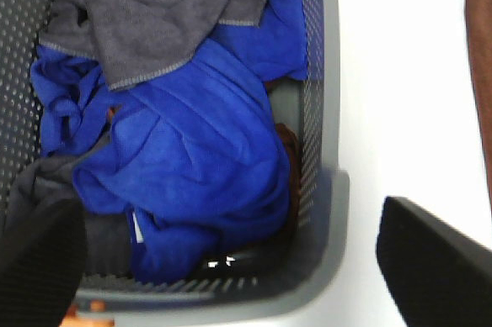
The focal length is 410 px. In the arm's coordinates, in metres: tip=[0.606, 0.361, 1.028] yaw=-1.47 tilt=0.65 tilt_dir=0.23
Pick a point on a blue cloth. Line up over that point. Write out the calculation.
Blue cloth: at (193, 161)
Where the gripper would land: (251, 235)
Error right in the image: about -0.046 m
Error up in the image: about 0.058 m
Image right, in the arm's axes = (cos(yaw), sin(yaw)) = (cos(-1.47), sin(-1.47)) = (0.101, -0.995)
Image up, in the arm's axes = (-sin(yaw), cos(yaw)) = (0.995, 0.101)
Move = error right * image right + error up * image up = -0.046 * (0.101, -0.995) + 0.058 * (0.995, 0.101) = (0.053, 0.052) m
Goal = tip + move = (0.606, 0.361) + (0.053, 0.052) = (0.659, 0.413) m
Length of the move = sqrt(0.053^2 + 0.052^2) = 0.074 m
Already lined up (within 0.02 m)? 0.074 >= 0.02, so no
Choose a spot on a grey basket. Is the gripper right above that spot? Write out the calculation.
Grey basket: at (8, 13)
Where the gripper would land: (251, 235)
Error right in the image: about -0.201 m
Error up in the image: about 0.178 m
Image right, in the arm's axes = (cos(yaw), sin(yaw)) = (cos(-1.47), sin(-1.47)) = (0.101, -0.995)
Image up, in the arm's axes = (-sin(yaw), cos(yaw)) = (0.995, 0.101)
Move = error right * image right + error up * image up = -0.201 * (0.101, -0.995) + 0.178 * (0.995, 0.101) = (0.157, 0.218) m
Goal = tip + move = (0.606, 0.361) + (0.157, 0.218) = (0.763, 0.579) m
Length of the move = sqrt(0.157^2 + 0.218^2) = 0.269 m
Lined up (within 0.02 m)? 0.269 >= 0.02, so no
